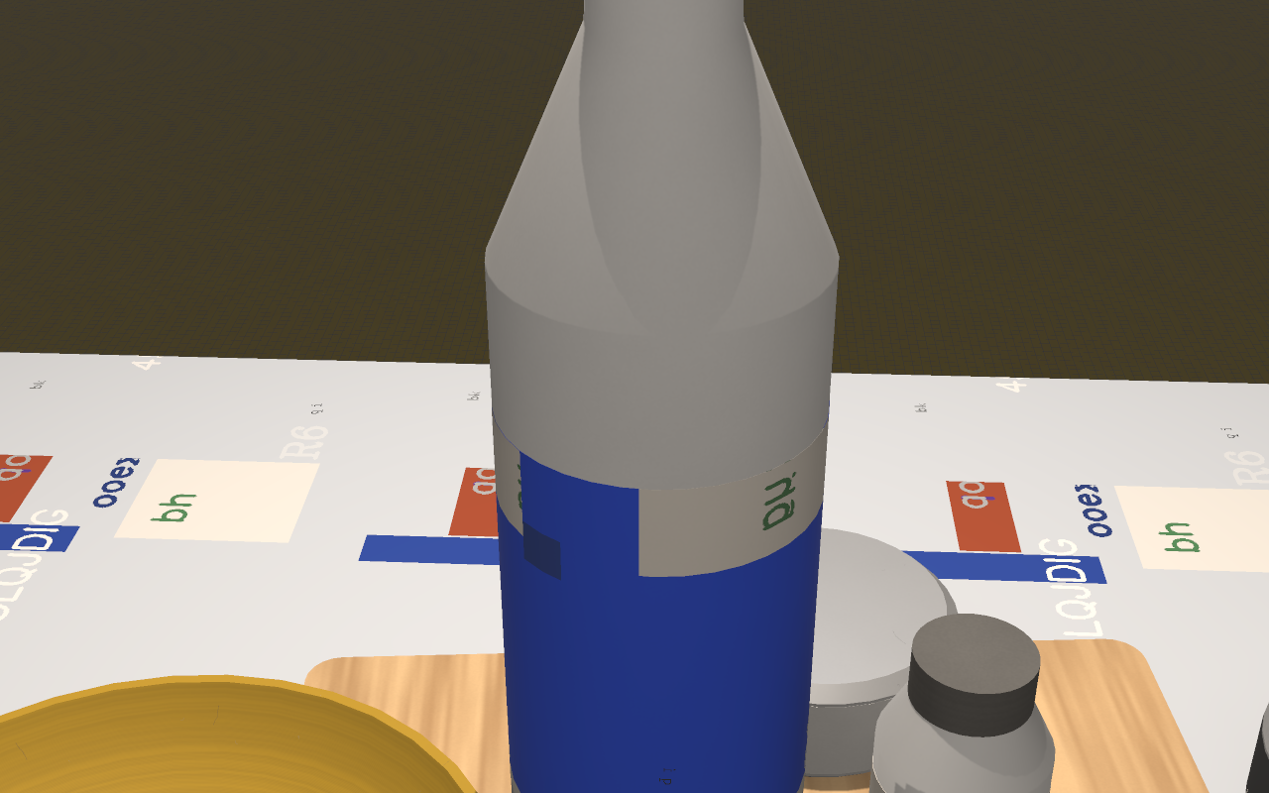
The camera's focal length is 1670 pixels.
When the spot at (1117, 676) and the spot at (698, 540) are compared by distance to the camera, the closer is the spot at (698, 540).
Going straight from the spot at (698, 540) to the spot at (886, 149) covers 2844mm.
Judging by eye, the spot at (440, 473) is 627mm from the camera.
In camera coordinates, the spot at (528, 771) has a depth of 405mm.
Between the spot at (886, 149) and the spot at (980, 760), the greater distance from the camera belongs to the spot at (886, 149).
From the lens, the spot at (509, 573) is about 382mm away.
